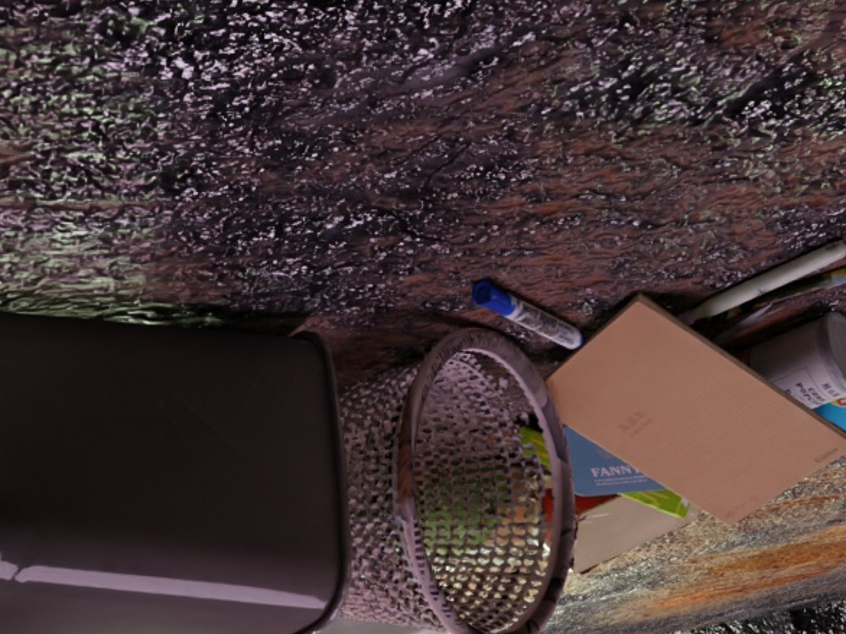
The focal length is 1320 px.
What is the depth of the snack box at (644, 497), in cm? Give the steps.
Endpoints: (521, 426), (679, 519)
Real span ≈ 16.4 cm
Span in pixels = √((679 − 521)² + (519 − 426)²) = 183 px
Distance from the camera = focal length × real span / span in pixels = 1320 × 16.4 / 183 = 118.3 cm
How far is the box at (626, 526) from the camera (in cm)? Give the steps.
Endpoints: (577, 524), (695, 517)
Real span ≈ 11.5 cm
Span in pixels = √((695 − 577)² + (524 − 517)²) = 118 px
Distance from the camera = focal length × real span / span in pixels = 1320 × 11.5 / 118 = 128.6 cm
